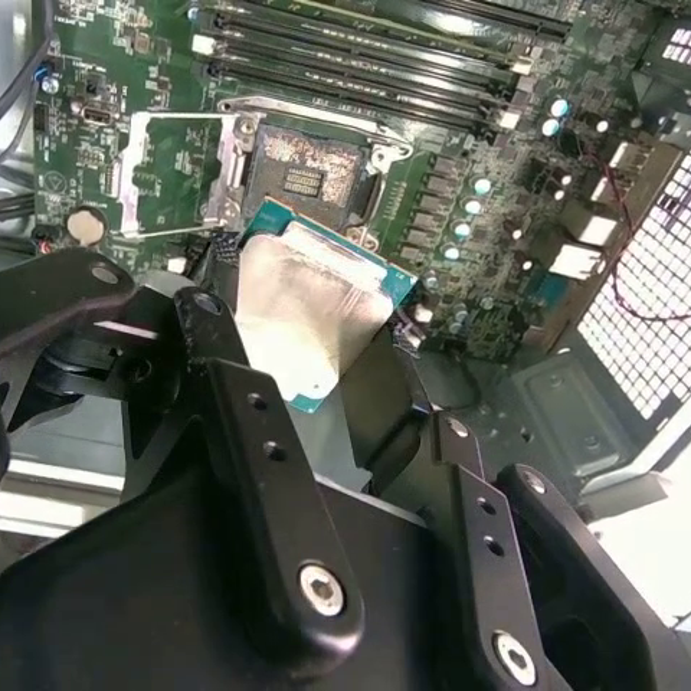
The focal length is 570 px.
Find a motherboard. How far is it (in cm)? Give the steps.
Position in the image: (431, 130)
Edges: (38, 180), (596, 180)
Size in the image = 596 - 38 = 558 px
Actual size ≈ 29.6 cm
Depth = focal length * actual size / size in the image = 570 * 29.6 / 558 = 30.2 cm
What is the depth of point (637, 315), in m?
0.27
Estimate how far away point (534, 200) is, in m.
0.31
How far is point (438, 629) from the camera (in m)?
0.07
